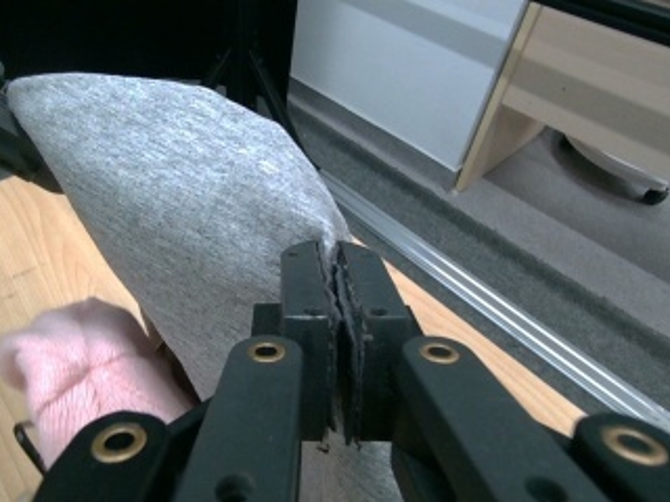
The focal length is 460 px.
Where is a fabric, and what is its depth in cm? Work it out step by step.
Pixel: (86, 369)
Edge pixels: (28, 406), (151, 344)
Size in pixels = √((151 - 28)² + (406 - 344)²) = 138 px
True size ≈ 4.9 cm
Distance = focal length · true size / size in pixels = 460 · 4.9 / 138 = 16.3 cm
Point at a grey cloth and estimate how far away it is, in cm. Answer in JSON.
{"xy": [197, 193], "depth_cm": 12.1}
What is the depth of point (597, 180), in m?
1.527
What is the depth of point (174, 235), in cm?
12.3
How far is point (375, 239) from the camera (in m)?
1.300
